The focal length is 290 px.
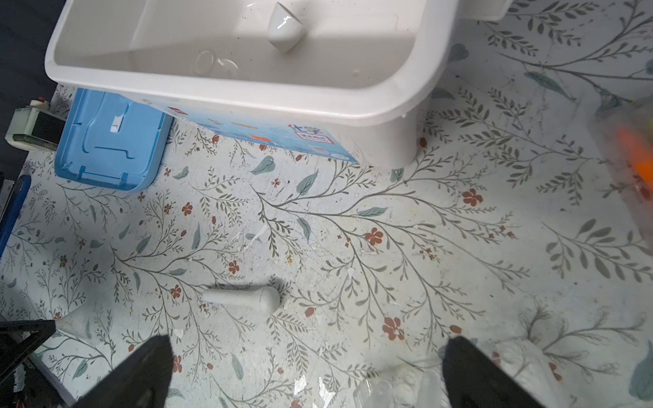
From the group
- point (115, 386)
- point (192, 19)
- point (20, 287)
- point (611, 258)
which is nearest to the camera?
point (115, 386)

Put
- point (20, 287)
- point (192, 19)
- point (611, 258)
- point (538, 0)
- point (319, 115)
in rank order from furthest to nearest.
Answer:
point (20, 287) > point (192, 19) > point (538, 0) > point (611, 258) > point (319, 115)

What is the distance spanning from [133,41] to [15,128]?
1.259 feet

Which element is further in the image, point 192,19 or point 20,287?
point 20,287

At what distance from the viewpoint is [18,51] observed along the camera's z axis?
0.519 meters

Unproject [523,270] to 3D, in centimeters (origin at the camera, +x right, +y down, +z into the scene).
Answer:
(15.2, 4.7, 24.2)

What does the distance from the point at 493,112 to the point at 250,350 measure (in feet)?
1.049

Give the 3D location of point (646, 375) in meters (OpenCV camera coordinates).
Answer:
(0.206, 0.103, 0.211)

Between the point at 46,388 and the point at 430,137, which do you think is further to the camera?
the point at 46,388

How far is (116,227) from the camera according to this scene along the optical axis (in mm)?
413

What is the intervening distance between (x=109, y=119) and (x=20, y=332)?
0.303 m

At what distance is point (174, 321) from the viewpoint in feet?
1.142

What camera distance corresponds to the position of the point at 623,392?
0.213 m

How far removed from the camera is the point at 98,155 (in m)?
0.449

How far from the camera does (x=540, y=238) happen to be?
242 mm

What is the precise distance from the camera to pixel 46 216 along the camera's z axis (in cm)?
47.9

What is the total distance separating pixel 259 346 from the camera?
1.005 ft

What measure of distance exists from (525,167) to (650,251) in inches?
3.53

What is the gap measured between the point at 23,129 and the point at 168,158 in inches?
11.59

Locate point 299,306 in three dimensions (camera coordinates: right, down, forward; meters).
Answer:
(-0.028, 0.095, 0.299)

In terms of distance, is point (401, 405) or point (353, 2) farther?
point (353, 2)

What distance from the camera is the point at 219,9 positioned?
354mm

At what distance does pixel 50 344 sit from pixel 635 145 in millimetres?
695
